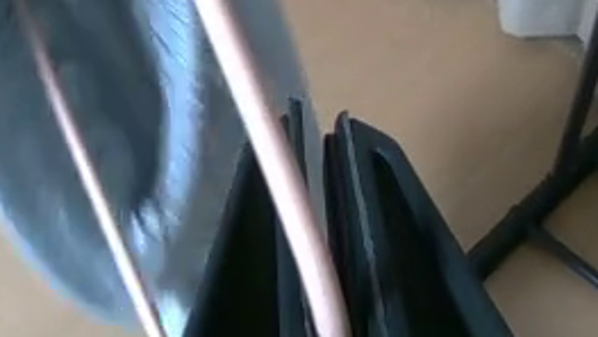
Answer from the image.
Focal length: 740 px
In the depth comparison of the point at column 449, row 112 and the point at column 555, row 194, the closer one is the point at column 555, row 194.
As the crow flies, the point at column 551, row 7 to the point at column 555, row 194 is thirty centimetres.
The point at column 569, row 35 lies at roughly one hundred nineteen centimetres from the camera.
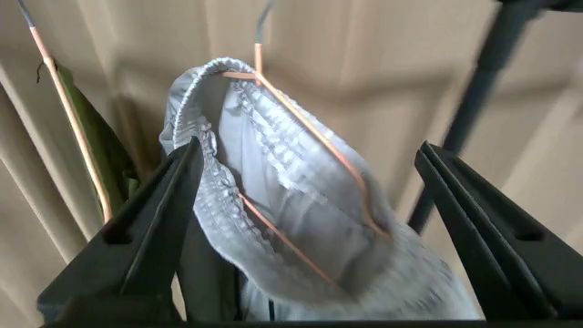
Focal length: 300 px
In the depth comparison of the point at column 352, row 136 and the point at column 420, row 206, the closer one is the point at column 420, row 206.
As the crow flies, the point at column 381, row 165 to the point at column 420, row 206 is twenty-four centimetres.
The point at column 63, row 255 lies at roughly sixty-one centimetres from the camera.
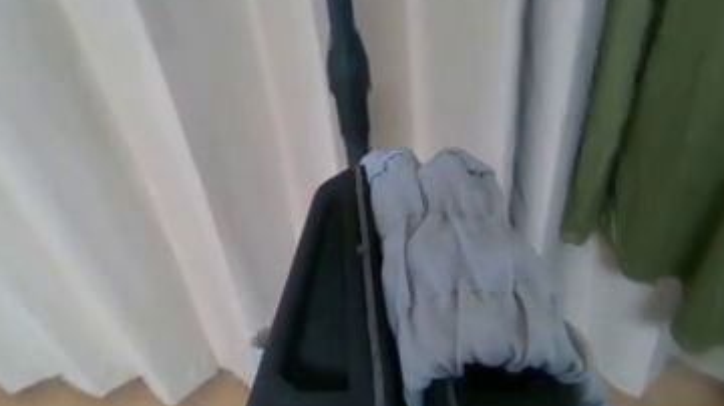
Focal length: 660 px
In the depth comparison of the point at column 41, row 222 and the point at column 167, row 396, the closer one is the point at column 41, row 222.
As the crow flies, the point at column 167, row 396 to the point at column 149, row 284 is twenty-nine centimetres.
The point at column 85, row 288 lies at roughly one hundred one centimetres from the camera.
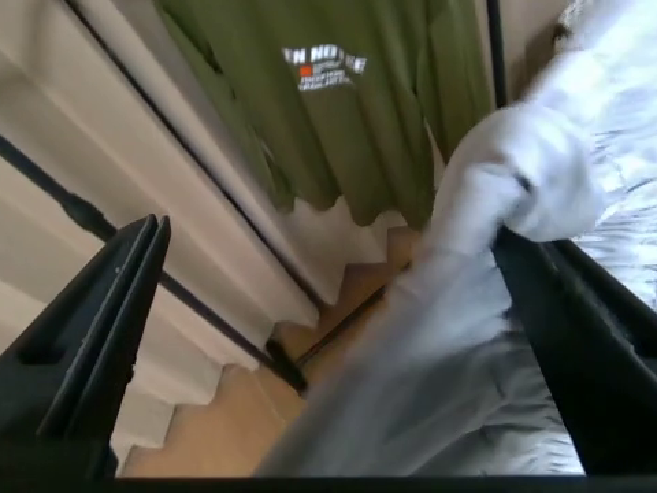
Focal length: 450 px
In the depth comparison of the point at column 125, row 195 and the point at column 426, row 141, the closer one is the point at column 426, row 141.
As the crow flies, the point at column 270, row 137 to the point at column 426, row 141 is twenty-eight centimetres.
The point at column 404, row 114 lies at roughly sixty-seven centimetres from the camera.
